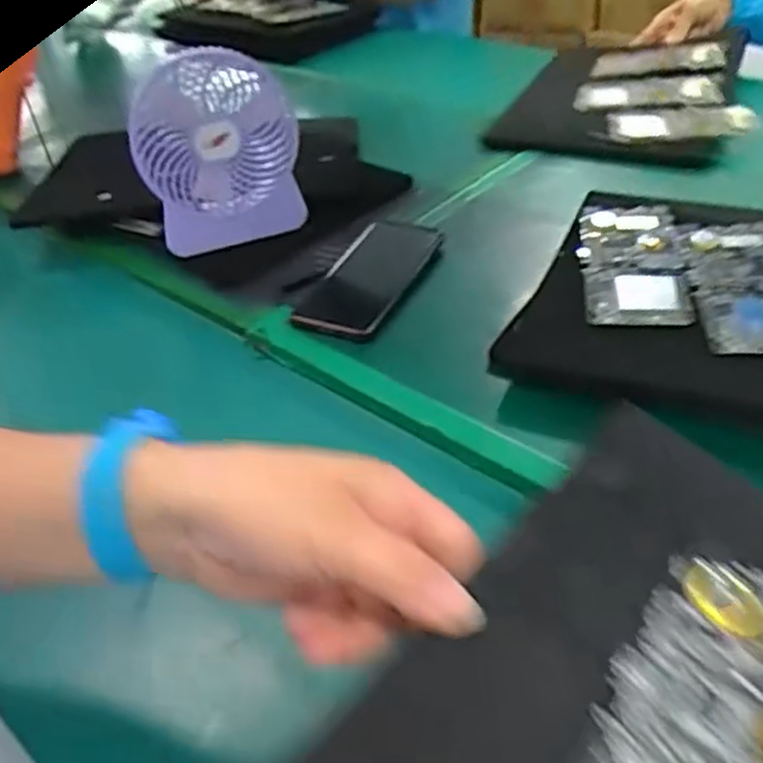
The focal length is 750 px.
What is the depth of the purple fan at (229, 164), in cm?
66.5
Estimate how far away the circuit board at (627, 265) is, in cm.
58.8
